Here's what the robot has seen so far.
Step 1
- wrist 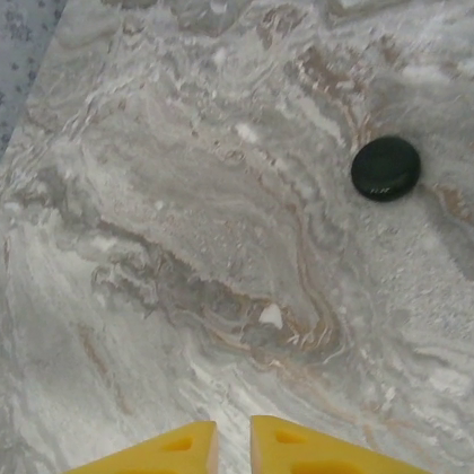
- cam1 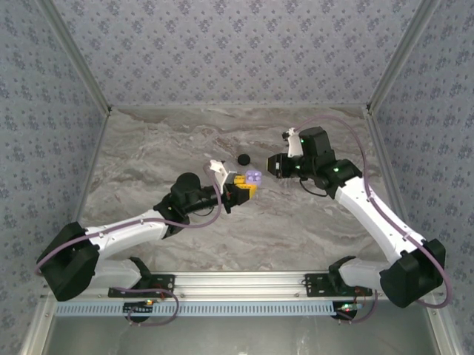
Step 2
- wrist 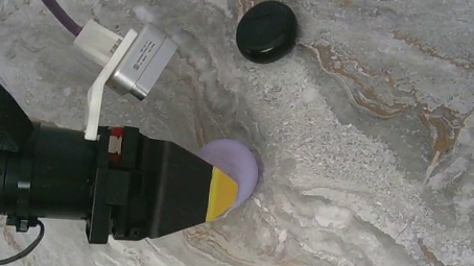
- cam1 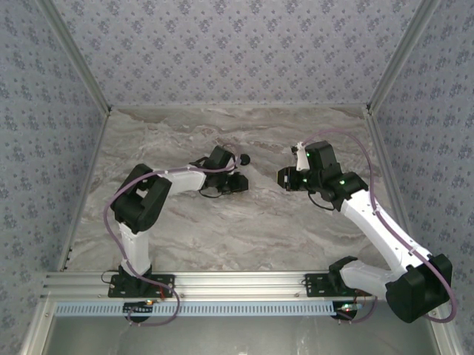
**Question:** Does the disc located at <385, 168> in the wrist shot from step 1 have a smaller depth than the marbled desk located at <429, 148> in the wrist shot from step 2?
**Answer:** No.

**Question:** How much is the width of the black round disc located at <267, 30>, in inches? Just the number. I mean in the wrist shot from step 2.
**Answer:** 1.9

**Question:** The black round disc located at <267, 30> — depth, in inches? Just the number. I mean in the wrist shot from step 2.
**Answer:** 12.1

